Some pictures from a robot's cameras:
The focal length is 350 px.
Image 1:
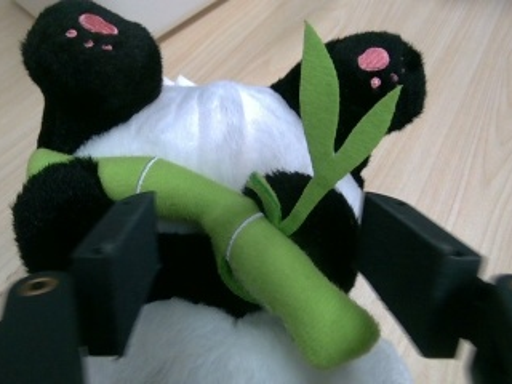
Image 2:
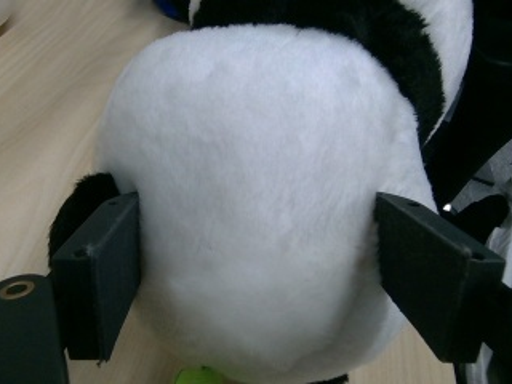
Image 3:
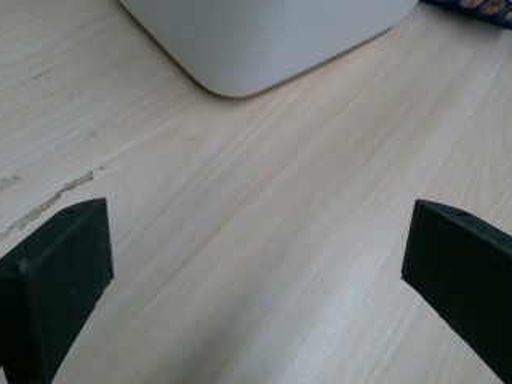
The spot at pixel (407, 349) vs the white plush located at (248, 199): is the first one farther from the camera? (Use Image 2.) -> Yes
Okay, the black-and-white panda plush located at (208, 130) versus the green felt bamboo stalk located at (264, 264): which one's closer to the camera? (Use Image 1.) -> The green felt bamboo stalk
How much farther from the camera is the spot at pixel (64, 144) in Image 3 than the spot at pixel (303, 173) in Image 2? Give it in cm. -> 10.8 cm
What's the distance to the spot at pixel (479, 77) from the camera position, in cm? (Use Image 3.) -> About 34.0 cm
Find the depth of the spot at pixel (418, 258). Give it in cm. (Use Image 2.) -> About 7.7 cm
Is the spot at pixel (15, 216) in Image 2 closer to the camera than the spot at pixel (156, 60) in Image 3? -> Yes
